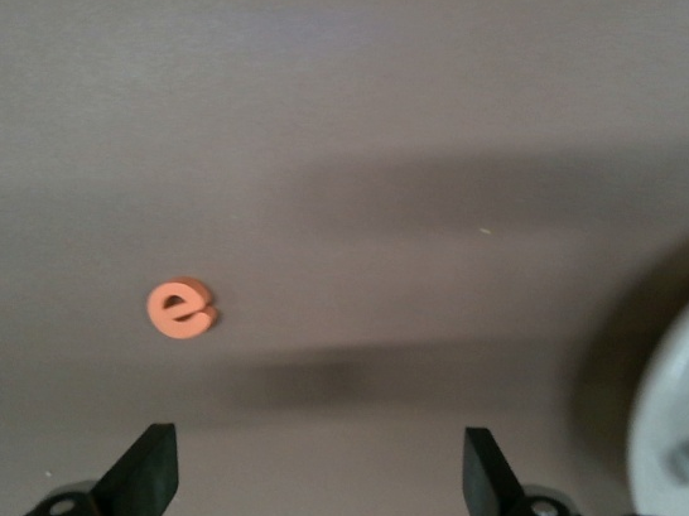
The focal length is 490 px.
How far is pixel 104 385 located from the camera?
22.6cm

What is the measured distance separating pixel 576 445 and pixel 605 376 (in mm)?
37

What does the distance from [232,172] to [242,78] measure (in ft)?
0.117

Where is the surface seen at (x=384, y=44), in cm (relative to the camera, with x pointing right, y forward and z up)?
(1.5, 18.0, 7.9)

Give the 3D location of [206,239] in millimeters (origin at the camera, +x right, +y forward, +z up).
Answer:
(-57, 204, 8)

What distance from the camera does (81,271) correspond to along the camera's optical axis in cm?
21.1

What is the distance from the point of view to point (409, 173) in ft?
0.629

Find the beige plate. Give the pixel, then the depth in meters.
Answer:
[687, 423], 0.207 meters

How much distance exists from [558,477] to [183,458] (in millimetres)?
179

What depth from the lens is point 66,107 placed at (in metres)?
0.193

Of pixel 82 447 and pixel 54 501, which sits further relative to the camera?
pixel 82 447

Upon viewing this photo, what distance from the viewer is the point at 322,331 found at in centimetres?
21.2

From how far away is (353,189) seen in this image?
0.195m

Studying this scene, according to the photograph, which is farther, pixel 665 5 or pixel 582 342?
pixel 582 342

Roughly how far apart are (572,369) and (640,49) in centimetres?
13.0

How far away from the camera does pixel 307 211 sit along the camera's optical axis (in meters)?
0.198

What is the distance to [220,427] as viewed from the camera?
0.751ft

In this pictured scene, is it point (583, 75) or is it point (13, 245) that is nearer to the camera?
point (583, 75)
